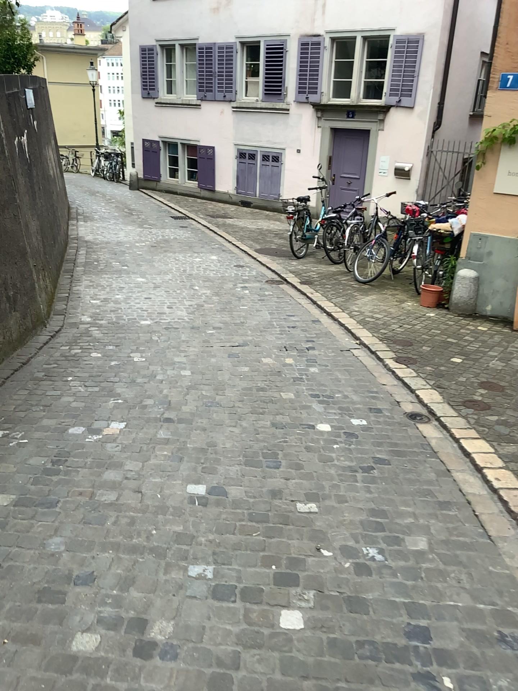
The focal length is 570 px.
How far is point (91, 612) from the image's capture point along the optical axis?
1.99m

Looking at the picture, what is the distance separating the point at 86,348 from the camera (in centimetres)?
475

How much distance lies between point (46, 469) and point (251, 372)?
193 cm

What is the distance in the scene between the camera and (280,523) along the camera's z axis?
2617 millimetres

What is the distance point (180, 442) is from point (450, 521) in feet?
4.93

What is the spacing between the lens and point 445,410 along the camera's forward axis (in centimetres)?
402

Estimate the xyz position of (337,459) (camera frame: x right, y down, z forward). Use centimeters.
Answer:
(45, 69, 328)

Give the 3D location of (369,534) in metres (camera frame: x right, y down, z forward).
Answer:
(0.50, 0.89, 2.59)

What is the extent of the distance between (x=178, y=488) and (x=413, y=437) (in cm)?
159

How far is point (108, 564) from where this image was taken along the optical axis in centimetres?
224

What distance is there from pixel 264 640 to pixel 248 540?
0.56 metres

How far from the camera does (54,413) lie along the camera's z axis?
3.58m

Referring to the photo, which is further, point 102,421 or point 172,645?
point 102,421

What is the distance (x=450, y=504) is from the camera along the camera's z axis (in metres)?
2.89

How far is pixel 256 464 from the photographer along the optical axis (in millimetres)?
3139

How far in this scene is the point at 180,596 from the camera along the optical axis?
2.11 m

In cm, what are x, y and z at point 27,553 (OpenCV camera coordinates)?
(-91, 85, 227)

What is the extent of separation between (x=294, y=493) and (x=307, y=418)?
3.15 ft

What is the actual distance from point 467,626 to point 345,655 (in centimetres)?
50
